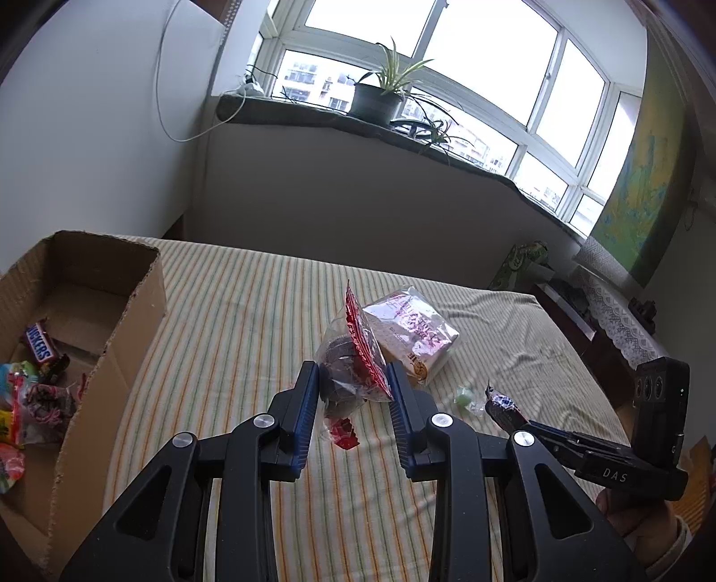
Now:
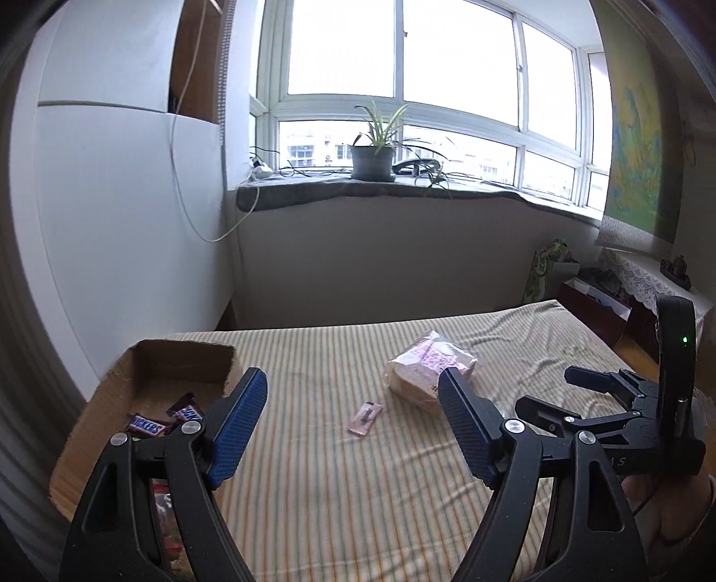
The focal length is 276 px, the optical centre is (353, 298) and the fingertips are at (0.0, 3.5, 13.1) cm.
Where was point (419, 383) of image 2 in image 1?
[392, 346]
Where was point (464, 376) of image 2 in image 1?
[441, 350]
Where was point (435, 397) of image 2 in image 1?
[410, 370]
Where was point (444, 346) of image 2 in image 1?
[423, 308]
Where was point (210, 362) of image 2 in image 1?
[126, 267]
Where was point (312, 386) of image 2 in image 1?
[250, 323]
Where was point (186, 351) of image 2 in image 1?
[103, 249]
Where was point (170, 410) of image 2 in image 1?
[67, 327]
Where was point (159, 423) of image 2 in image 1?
[51, 341]
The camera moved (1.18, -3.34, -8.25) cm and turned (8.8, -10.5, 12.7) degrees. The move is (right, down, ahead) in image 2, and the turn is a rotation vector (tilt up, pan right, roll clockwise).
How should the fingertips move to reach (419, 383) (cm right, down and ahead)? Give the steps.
In image 1: (392, 346)
Lens distortion: small
With the camera's turn undone = (392, 346) rotated by (-8.8, 10.5, -12.7) degrees = (463, 378)
Shift in x = 463 − 419 = 44 px
Pixels from centre = 463 − 353 = 110 px
Depth = (focal length × move right − pixels from centre × move ahead) / shift = (276 × 1.18 − 110 × (-8.25)) / 44 = (325.68 − (-907.5)) / 44 = 1233.18 / 44 = 28.0 cm
Right of the camera ≈ 7.1 cm
Down from the camera ≈ 9.1 cm
Offset = (right, down, depth) − fingertips = (7.1, 9.1, 28.0) − (0.0, 3.5, 13.1) = (7.1, 5.6, 14.9) cm
If I closed now, would that point be between the fingertips? no
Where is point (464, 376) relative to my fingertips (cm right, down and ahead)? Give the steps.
In image 1: (441, 350)
Lens distortion: too large to triangulate
Depth by eye ≈ 31.7 cm
Right of the camera ≈ 14.0 cm
Down from the camera ≈ 9.9 cm
Offset = (right, down, depth) − fingertips = (14.0, 9.9, 31.7) − (0.0, 3.5, 13.1) = (14.0, 6.4, 18.6) cm
If I closed now, would that point be between the fingertips? no
